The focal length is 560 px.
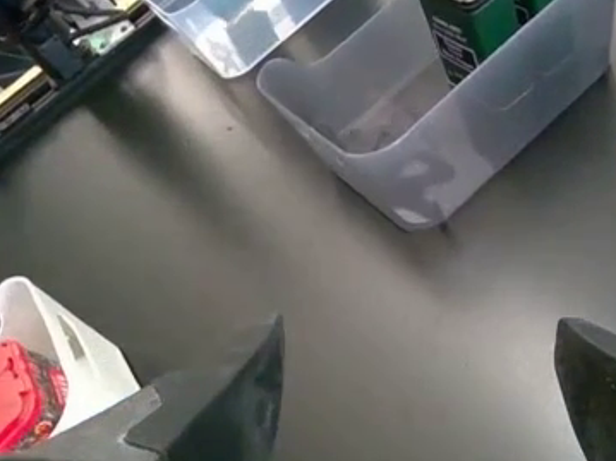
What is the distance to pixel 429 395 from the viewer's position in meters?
0.276

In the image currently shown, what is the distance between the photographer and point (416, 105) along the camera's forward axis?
401 millimetres

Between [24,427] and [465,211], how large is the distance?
26.0cm

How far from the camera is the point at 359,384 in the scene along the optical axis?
29.8 centimetres

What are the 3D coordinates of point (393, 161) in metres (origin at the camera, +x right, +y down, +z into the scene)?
(0.044, -0.035, 0.281)

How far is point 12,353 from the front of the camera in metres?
0.311

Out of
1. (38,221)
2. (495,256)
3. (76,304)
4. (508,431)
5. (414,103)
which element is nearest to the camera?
(508,431)

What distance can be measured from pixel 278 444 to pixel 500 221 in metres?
0.177

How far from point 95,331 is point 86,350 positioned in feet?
0.153

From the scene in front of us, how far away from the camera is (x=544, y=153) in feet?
1.070

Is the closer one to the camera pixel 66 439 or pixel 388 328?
pixel 66 439

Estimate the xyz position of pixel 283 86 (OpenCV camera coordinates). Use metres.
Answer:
(-0.014, -0.094, 0.369)

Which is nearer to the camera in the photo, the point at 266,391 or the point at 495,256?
the point at 266,391

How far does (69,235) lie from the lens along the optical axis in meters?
0.516

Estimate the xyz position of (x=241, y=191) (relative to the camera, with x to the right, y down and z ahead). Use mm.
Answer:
(-50, -30, 440)

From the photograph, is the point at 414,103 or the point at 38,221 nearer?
the point at 414,103

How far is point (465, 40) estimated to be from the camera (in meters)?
0.324

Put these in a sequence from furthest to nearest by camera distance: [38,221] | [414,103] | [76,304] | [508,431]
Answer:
1. [38,221]
2. [76,304]
3. [414,103]
4. [508,431]

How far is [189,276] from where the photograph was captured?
1.352ft

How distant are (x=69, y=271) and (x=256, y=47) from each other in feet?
0.845

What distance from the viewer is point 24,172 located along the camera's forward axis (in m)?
0.628

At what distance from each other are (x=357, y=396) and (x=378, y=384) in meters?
0.013

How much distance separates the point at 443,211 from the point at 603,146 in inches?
3.98
